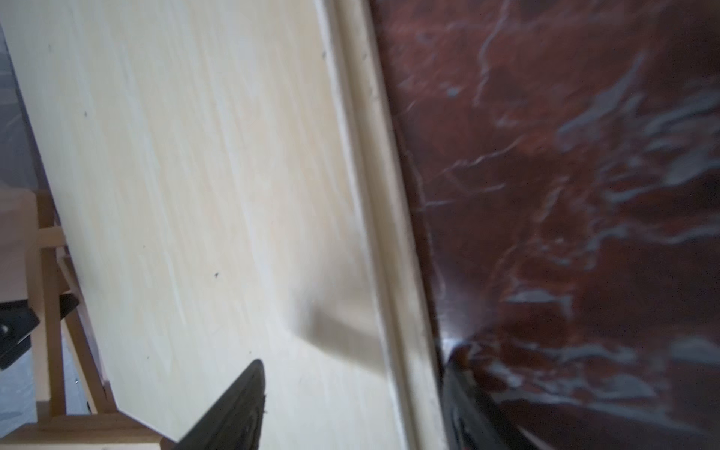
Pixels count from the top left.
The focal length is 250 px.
Prompt: am i left of the board @ (236, 227)
Response: nope

Prompt: If I want the jaws centered on the board @ (236, 227) vertically in the wrist view, how far up or down do I go in inches?
Response: 1.5 inches up

